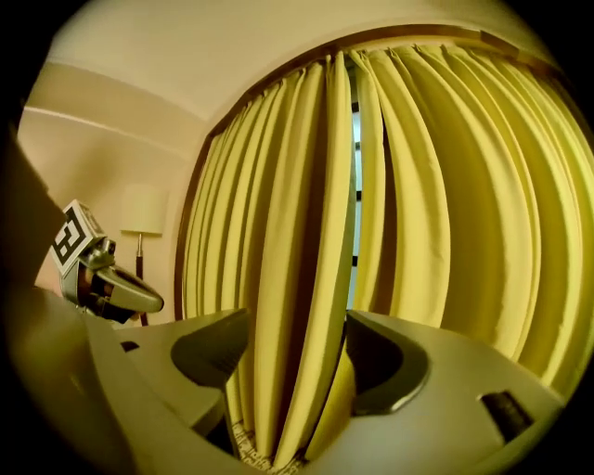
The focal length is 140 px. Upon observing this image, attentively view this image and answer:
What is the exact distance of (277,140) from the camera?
568mm

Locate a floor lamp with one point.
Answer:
(141,214)

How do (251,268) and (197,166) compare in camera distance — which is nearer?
(251,268)

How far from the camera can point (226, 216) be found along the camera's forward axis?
2.142 ft

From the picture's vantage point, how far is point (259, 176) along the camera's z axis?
0.554 m

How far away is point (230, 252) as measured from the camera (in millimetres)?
575

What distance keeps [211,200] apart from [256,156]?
0.397 meters

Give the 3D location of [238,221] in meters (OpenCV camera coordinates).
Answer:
(-0.262, -0.074, 0.584)

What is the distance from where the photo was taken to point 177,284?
3.008 ft

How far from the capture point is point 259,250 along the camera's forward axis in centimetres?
54.0

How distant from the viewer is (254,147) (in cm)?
62.4

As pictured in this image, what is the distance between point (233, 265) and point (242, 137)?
0.732 m

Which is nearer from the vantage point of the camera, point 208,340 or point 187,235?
point 208,340

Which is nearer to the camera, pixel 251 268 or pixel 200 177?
pixel 251 268

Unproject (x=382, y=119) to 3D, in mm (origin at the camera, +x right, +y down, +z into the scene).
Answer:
(281, -394, 335)

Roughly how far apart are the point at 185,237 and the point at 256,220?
862mm

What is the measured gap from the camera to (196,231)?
863mm

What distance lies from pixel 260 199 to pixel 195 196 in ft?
2.778
